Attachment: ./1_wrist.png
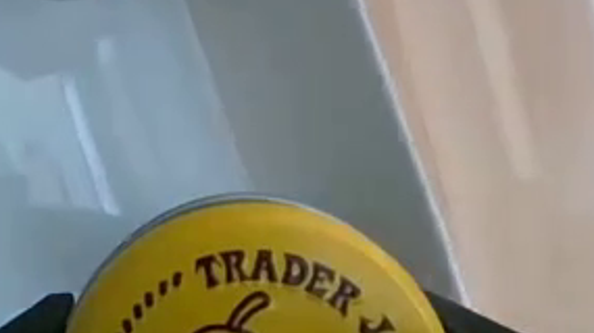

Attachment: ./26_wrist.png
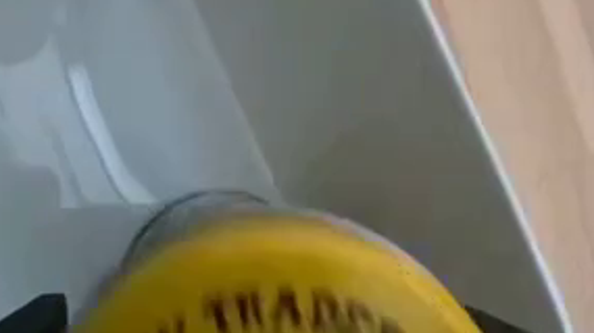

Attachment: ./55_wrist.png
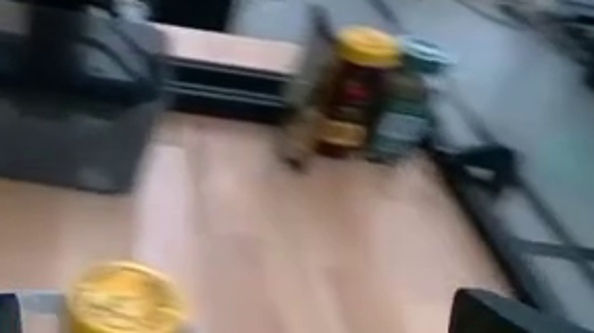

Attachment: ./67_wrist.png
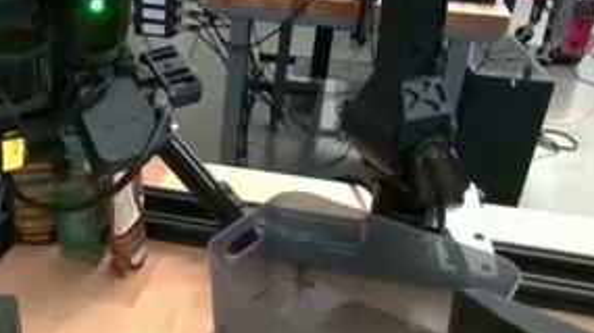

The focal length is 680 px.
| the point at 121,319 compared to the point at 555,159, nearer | point at 121,319 |
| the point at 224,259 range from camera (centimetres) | 49 |
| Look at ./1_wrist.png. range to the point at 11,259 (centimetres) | 19 |
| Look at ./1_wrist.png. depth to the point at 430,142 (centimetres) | 27 |
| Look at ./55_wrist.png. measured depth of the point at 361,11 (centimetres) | 360 |
